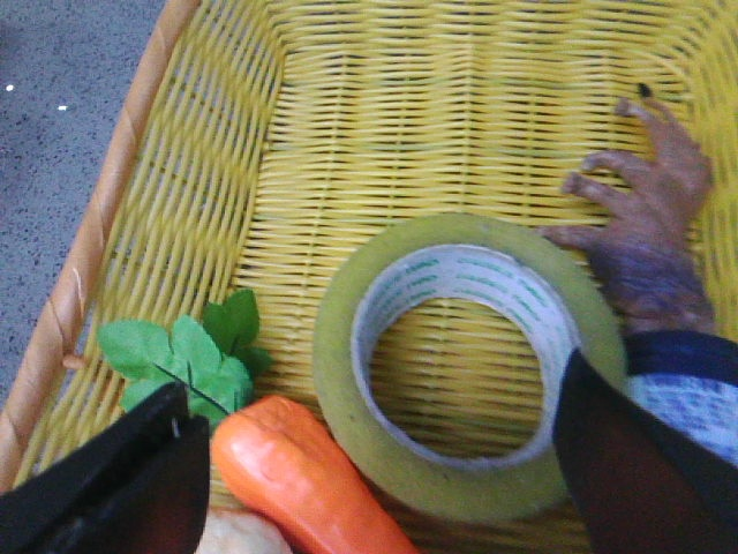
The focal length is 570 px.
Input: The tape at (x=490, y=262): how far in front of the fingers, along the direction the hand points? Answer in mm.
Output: Estimated 118 millimetres.
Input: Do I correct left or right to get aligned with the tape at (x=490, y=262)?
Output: right
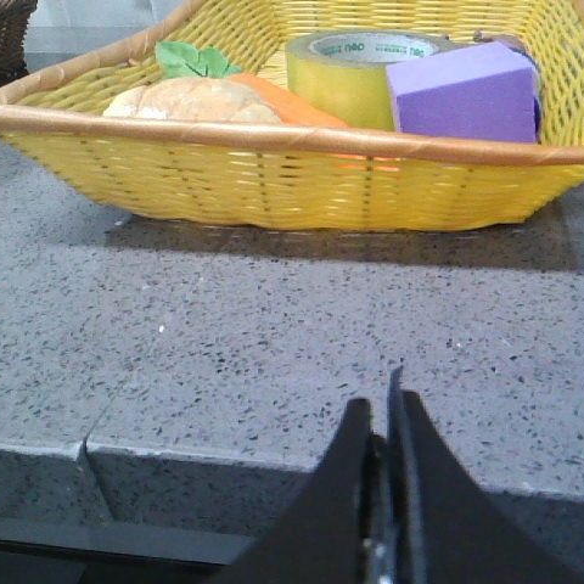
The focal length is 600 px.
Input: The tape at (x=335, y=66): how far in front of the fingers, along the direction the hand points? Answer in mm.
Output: Estimated 261 millimetres.
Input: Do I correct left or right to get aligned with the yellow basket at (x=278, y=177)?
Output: left
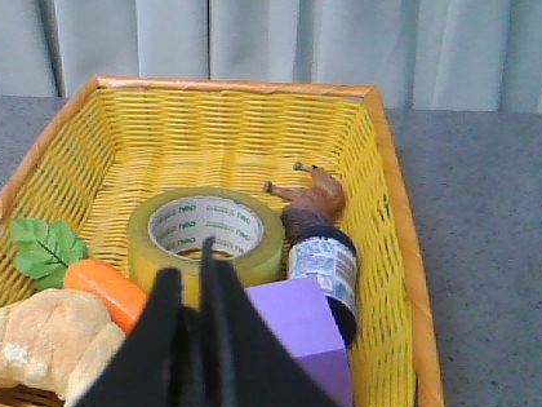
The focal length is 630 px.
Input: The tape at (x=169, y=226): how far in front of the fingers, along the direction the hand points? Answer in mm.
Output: Estimated 326 millimetres.
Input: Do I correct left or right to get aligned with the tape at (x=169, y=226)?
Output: left
